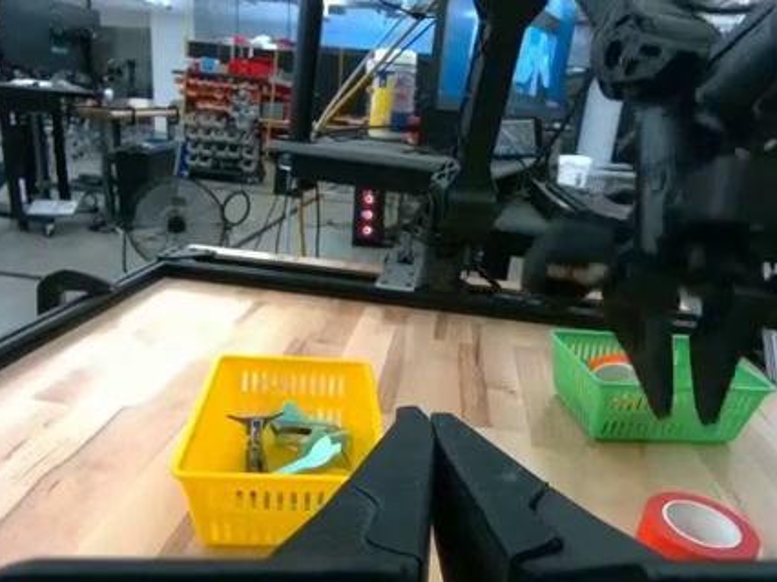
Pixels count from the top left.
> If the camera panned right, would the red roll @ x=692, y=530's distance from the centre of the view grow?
No.
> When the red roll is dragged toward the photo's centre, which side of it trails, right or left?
Right.
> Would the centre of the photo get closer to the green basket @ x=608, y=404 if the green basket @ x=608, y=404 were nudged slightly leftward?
Yes.
